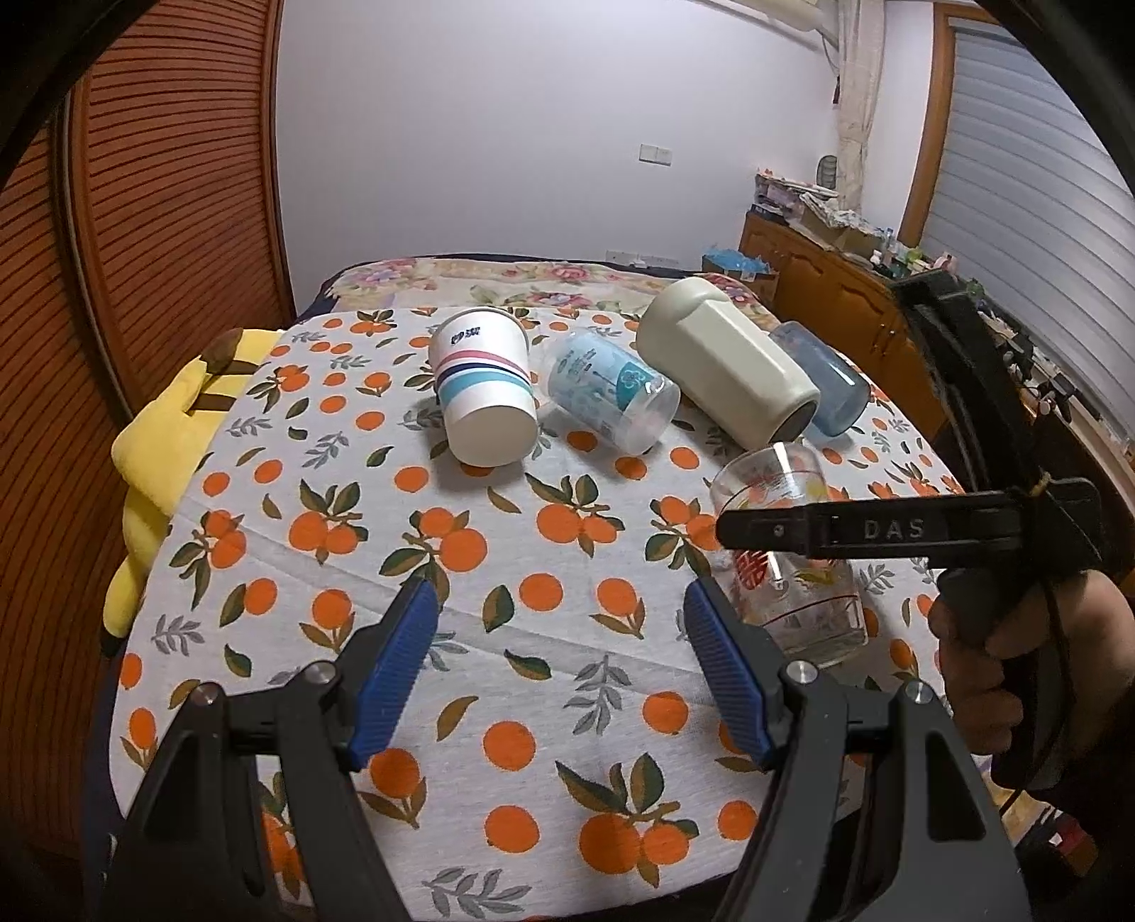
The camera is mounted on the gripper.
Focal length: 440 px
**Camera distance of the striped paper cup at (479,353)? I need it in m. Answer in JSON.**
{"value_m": 0.242}

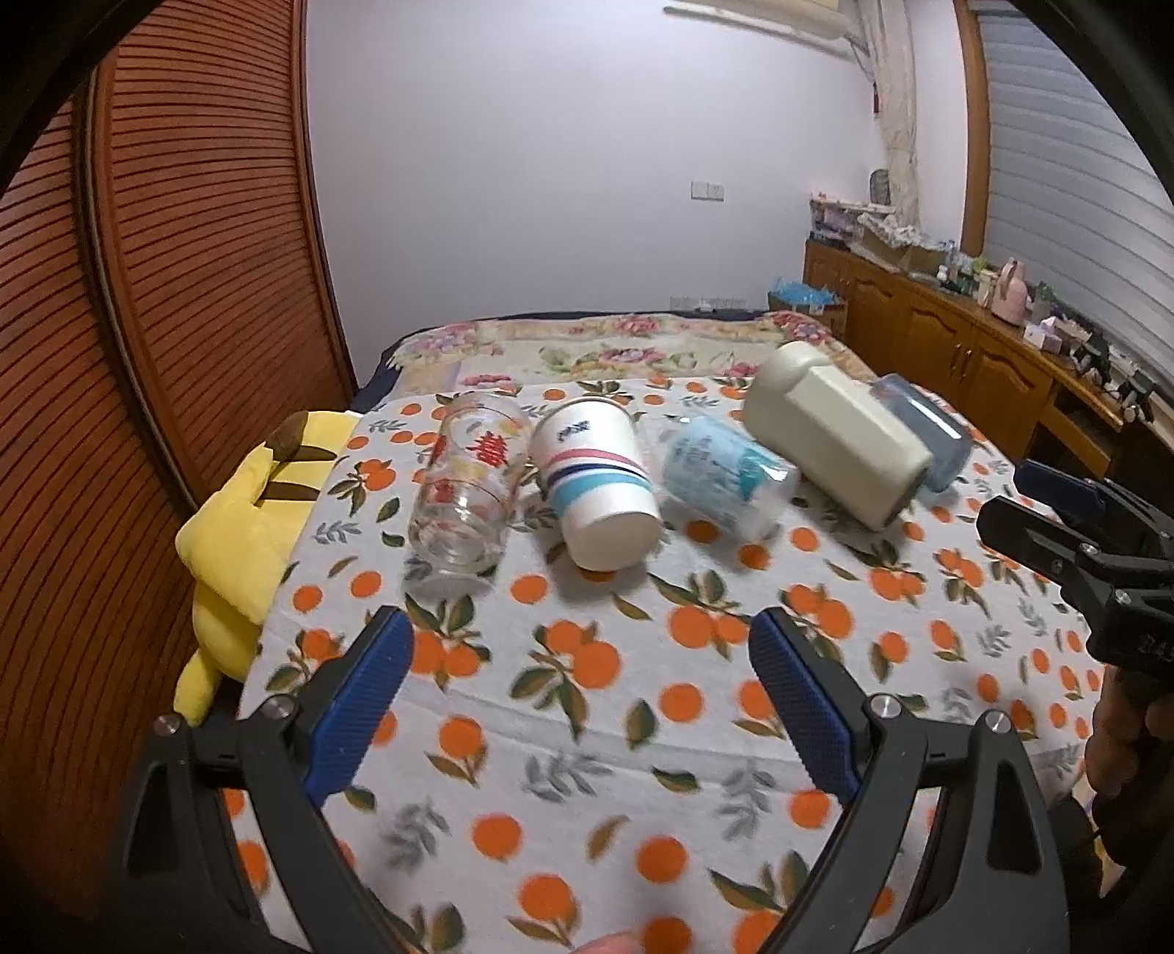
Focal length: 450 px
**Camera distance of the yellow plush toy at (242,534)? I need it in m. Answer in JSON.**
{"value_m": 0.362}

